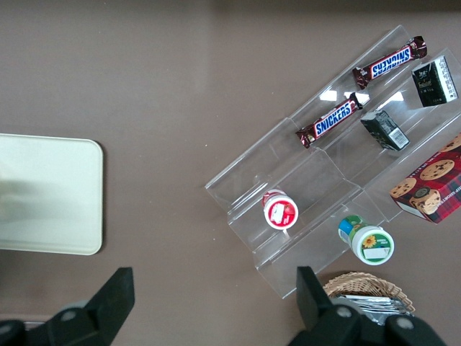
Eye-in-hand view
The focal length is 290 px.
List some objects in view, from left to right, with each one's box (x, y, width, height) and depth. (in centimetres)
white jar with red lid: [262, 189, 37, 41], 41.5 cm
chocolate bar: [296, 93, 66, 55], 53.0 cm
wicker basket: [323, 272, 92, 40], 59.3 cm
white jar with green label: [339, 215, 56, 50], 37.7 cm
chocolate bar: [360, 110, 50, 41], 48.4 cm

